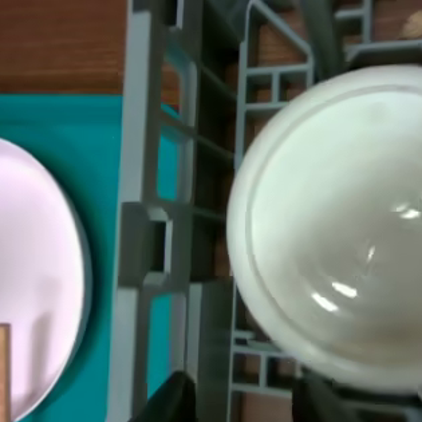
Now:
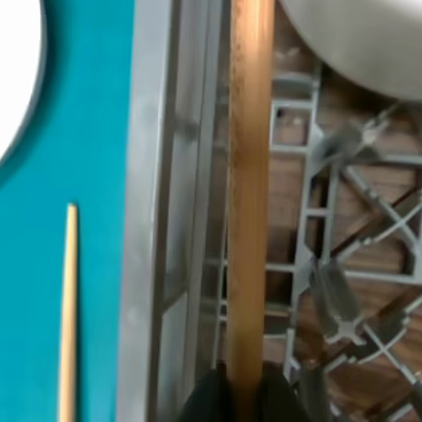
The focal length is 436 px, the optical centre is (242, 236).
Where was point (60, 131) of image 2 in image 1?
[103, 353]
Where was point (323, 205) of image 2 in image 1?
out of view
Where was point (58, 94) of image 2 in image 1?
[102, 323]
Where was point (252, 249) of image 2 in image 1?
moved
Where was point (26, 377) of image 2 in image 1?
out of view
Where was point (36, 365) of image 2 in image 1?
out of view
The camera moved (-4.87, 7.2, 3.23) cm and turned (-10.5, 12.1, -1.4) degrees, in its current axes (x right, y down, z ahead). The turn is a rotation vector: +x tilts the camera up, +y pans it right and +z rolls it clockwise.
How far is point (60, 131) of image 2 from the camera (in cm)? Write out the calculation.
Match in image 1: (103, 353)
Lens distortion: small
With the camera's turn undone = (103, 353) rotated by (10.5, -12.1, 1.4) degrees = (-3, 272)
Parallax in y = 272 − 131 = 141 px
Pixels from centre = 272 − 236 = 36 px
Depth = (focal length × move down − pixels from centre × move ahead) ÷ parallax = (436 × 7.2 − 36 × 3.23) ÷ 141 = (3139.2 − 116.28) ÷ 141 = 3022.92 ÷ 141 = 21.4 cm
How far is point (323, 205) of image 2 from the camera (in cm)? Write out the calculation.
Match in image 1: out of view, so can't triangulate
Depth by eye ≈ 19.4 cm
